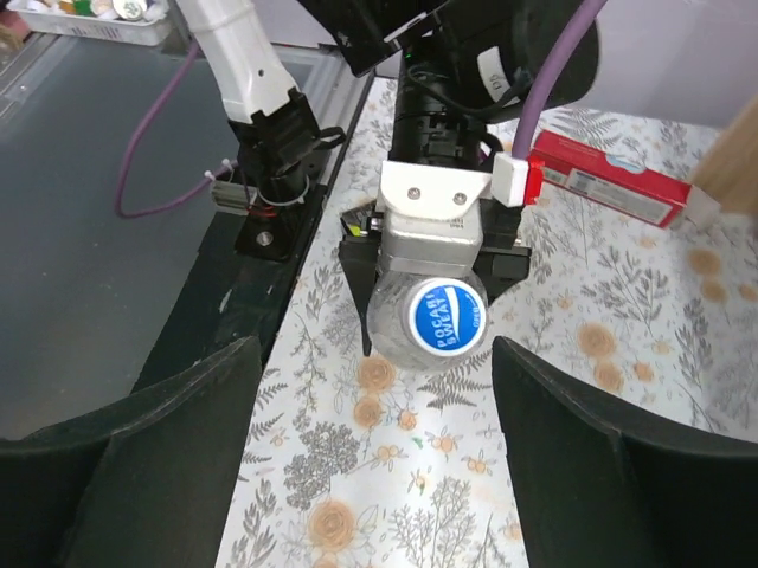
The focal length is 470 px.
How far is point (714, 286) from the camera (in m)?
0.529
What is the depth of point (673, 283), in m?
0.532
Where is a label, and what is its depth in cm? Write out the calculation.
Location: (643, 207)
Endpoints: (568, 178), (666, 216)
Size in pixels = √((666 - 568)² + (216 - 178)²) = 105 px
Physical size ≈ 12.1 cm
Distance = focal length · physical size / size in pixels = 470 · 12.1 / 105 = 54.2 cm
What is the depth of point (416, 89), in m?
0.273
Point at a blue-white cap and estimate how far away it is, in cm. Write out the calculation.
Location: (445, 308)
Endpoints: (408, 317), (486, 317)
Size in pixels = 486 - 408 = 78 px
Physical size ≈ 3.0 cm
Distance = focal length · physical size / size in pixels = 470 · 3.0 / 78 = 18.1 cm
